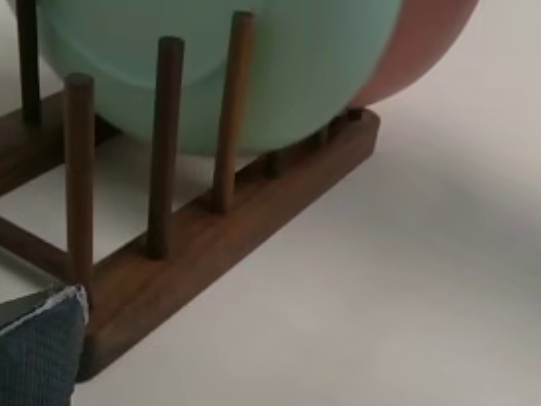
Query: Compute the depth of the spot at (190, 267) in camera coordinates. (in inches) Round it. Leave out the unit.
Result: 11
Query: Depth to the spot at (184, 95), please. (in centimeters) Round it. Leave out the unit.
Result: 29
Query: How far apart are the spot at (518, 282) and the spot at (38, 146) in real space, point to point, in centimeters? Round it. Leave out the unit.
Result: 20
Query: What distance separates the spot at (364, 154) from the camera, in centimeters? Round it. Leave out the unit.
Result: 38
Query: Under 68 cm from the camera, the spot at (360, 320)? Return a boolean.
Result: true
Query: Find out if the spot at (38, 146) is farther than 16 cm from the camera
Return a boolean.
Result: true
